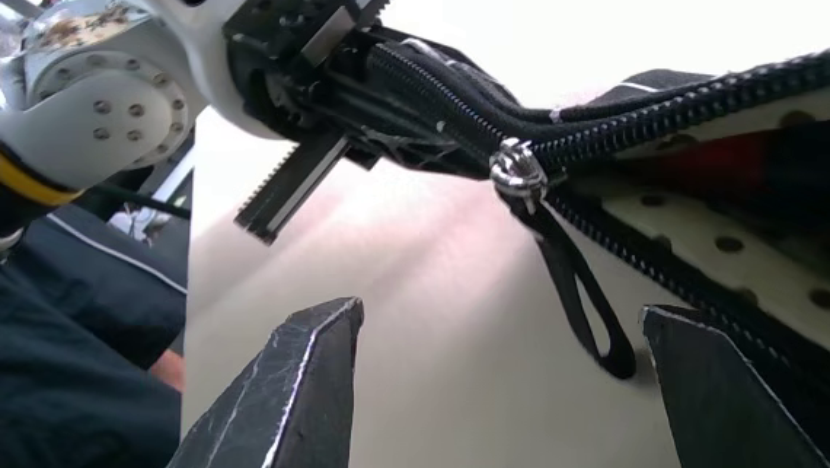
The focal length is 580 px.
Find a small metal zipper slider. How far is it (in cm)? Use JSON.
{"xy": [519, 175], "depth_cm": 10.0}
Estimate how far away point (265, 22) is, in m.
0.152
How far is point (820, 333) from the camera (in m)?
0.071
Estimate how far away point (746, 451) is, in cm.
7.3
